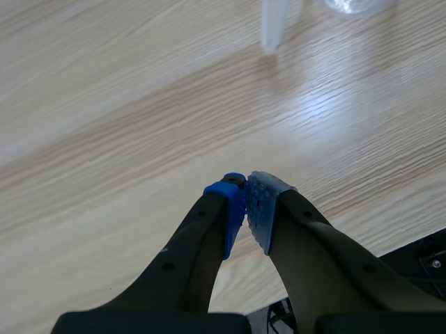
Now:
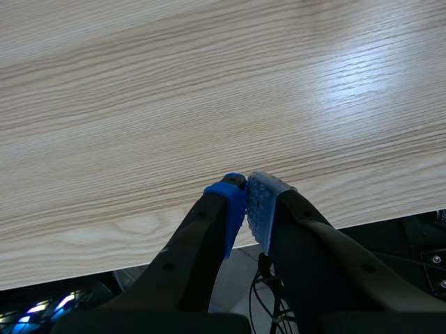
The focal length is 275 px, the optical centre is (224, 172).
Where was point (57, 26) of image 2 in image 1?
[33, 125]
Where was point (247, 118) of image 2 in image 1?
hidden
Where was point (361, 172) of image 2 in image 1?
[346, 214]
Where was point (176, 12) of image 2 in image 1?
[145, 94]
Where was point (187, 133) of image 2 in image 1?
[179, 208]
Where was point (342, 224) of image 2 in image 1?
hidden
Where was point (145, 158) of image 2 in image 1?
[143, 240]
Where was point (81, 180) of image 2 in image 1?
[84, 273]
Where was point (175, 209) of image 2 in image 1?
hidden
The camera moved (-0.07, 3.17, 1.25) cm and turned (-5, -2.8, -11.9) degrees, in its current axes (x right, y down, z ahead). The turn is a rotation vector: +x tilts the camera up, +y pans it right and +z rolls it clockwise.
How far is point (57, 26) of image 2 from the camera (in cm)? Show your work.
Same point in image 1: (33, 125)
Lens distortion: small
Corrected for the turn = (33, 125) rotated by (5, 2.8, 11.9) degrees = (64, 65)
Shift in y = 65 - 26 = 39 px
Pixels from centre = 65 - 172 = -107 px
Depth = (focal length × move down - pixels from centre × move ahead) / shift = (275 × 3.17 - (-107) × 1.25) / 39 = (871.75 - (-133.75)) / 39 = 1005.5 / 39 = 25.8 cm
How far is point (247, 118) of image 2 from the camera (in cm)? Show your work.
Same point in image 1: hidden, so can't triangulate
Estimated depth ≈ 20.3 cm
